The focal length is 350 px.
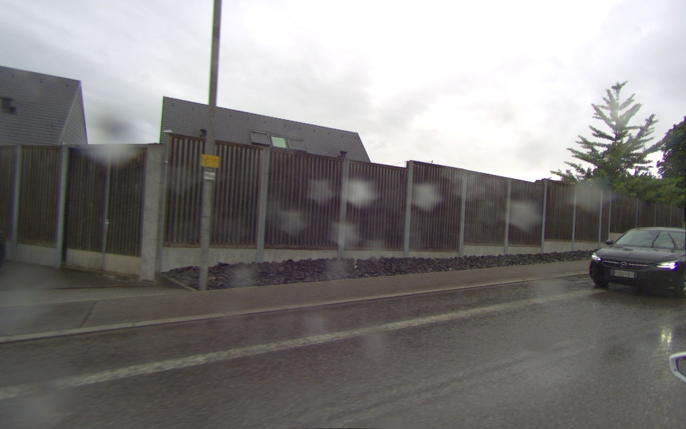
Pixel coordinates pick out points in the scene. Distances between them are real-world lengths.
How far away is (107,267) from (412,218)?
27.4 feet

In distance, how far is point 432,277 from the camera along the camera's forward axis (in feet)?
27.6

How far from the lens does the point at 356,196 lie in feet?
33.5

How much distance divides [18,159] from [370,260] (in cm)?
970

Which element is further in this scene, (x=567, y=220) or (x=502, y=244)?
(x=567, y=220)

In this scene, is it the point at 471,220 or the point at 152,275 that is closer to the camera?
the point at 152,275

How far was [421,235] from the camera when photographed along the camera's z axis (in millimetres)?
11353

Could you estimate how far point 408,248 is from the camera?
1113 centimetres

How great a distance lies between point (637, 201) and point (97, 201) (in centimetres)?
2578

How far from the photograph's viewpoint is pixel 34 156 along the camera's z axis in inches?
358

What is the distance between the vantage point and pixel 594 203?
17.1 meters

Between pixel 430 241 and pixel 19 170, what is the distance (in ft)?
38.5

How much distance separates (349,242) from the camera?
10.2 meters

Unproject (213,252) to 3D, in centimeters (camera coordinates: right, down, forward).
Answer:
(-313, 81, 830)

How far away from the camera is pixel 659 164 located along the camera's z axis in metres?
61.8

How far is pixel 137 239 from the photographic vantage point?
810cm

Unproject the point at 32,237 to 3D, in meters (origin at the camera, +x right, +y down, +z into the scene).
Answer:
(-8.08, 0.51, 9.08)

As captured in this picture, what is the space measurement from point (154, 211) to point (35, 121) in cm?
1785

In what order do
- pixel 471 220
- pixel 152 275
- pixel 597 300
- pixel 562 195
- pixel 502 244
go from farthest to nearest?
pixel 562 195, pixel 502 244, pixel 471 220, pixel 597 300, pixel 152 275

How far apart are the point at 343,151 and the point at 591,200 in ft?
57.0

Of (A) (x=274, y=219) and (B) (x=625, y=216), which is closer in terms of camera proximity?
(A) (x=274, y=219)

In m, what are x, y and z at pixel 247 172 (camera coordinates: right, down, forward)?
(-2.46, -1.06, 8.78)

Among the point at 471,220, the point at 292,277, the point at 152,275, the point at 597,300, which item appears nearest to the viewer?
the point at 292,277
